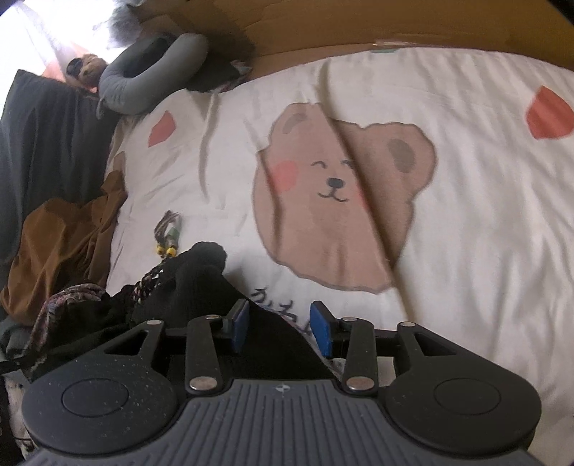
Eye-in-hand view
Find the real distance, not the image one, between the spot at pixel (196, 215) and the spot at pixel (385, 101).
~10.2 in
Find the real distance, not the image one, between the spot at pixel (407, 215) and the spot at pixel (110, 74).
~28.4 in
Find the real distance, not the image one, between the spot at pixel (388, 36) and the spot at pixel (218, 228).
~14.4 in
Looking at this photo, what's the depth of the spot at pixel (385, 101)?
~9.1 in
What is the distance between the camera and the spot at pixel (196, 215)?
~12.8 in
